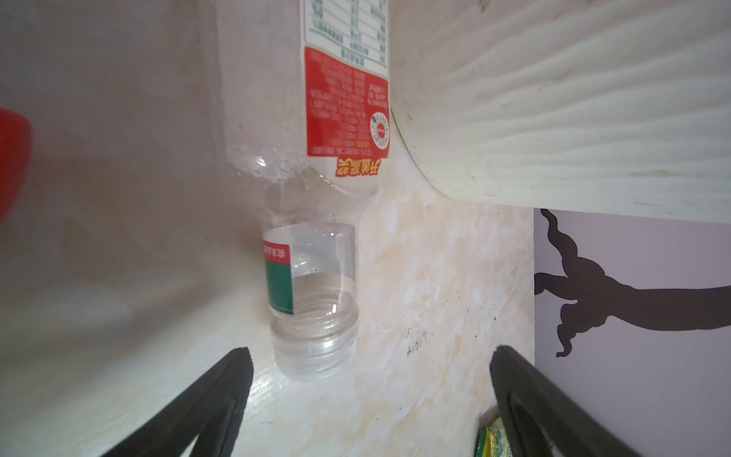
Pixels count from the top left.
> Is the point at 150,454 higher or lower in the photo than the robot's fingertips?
lower
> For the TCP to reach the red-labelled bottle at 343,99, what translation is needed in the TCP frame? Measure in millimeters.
left by 8 mm, up by 82 mm, forward by 33 mm
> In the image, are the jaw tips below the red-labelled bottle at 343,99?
yes
